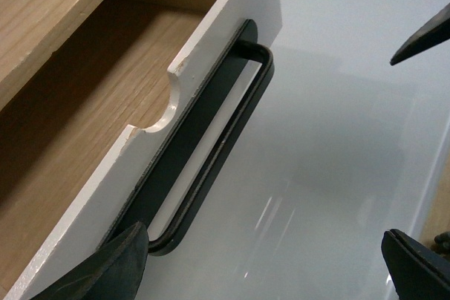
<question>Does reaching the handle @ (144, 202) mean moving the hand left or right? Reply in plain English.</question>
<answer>Left, that's it.</answer>
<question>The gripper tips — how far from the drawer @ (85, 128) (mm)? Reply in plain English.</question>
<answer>Around 222 mm to the drawer.</answer>
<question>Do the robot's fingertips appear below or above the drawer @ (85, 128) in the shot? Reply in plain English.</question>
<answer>In the shot, the robot's fingertips are below the drawer @ (85, 128).</answer>
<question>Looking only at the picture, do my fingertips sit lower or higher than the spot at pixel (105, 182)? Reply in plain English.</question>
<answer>In the picture, the fingertips appear lower than the spot at pixel (105, 182).</answer>
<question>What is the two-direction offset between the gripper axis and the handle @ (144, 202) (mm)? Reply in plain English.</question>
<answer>Move the gripper 63 mm left and 32 mm down.</answer>
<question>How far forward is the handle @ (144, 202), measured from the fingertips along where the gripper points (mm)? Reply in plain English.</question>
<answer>65 mm or so.</answer>
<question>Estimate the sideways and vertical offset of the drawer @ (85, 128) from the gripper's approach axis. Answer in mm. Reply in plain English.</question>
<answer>It's 143 mm left and 26 mm down.</answer>
